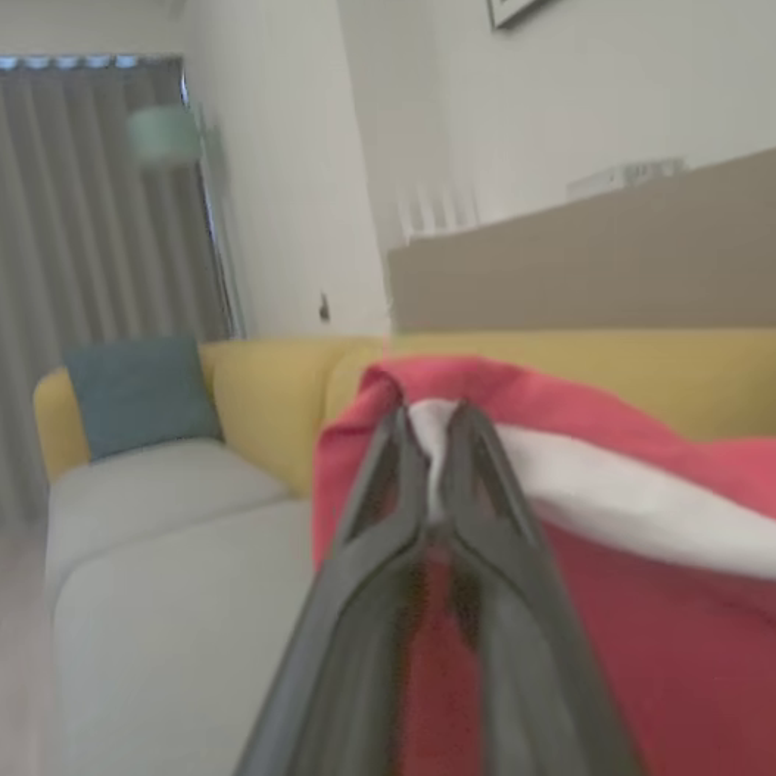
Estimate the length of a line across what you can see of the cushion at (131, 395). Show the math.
Physical size: about 43.7 cm
Opposite edges: (78, 405), (203, 383)
Apparent size = sqrt((203 - 78)^2 + (405 - 383)^2) = 127 px
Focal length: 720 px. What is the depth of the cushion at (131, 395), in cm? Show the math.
Distance from the camera = focal length * physical size / apparent size = 720 * 43.7 / 127 = 247.7 cm
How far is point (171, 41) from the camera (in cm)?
363.4
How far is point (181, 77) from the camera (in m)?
3.659
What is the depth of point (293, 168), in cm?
246.9
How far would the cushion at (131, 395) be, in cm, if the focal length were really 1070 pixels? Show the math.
Distance from the camera = focal length * physical size / apparent size = 1070 * 43.7 / 127 = 368.2 cm
